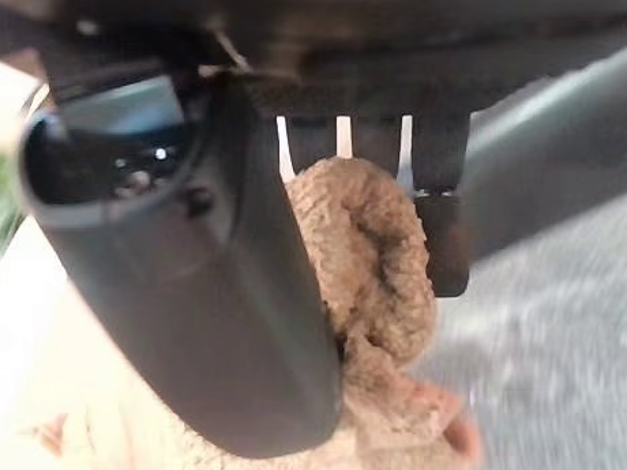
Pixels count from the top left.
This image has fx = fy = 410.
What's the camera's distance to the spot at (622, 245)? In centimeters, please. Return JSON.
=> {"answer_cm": 17.3}
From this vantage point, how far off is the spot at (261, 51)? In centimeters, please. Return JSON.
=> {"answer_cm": 5.3}
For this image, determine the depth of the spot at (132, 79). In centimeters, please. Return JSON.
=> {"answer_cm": 5.4}
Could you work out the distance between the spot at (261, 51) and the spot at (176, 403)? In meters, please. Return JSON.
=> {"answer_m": 0.058}
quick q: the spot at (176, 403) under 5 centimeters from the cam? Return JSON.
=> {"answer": false}
